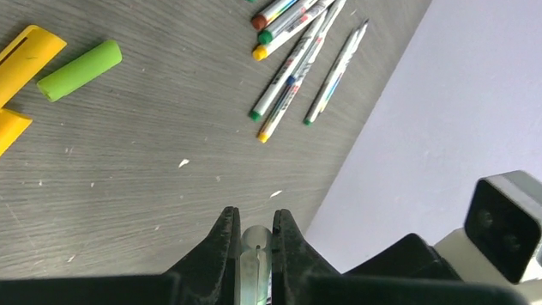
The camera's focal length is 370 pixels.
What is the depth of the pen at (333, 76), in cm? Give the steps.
True size ≈ 14.8 cm
Endpoints: (308, 125), (364, 20)
Size in the image = sqrt((364 - 308)^2 + (125 - 20)^2) = 119 px
Distance from the camera = focal length * true size / size in the image = 370 * 14.8 / 119 = 46.0 cm
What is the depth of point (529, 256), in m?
0.166
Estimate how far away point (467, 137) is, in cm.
67.5
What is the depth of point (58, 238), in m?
0.232
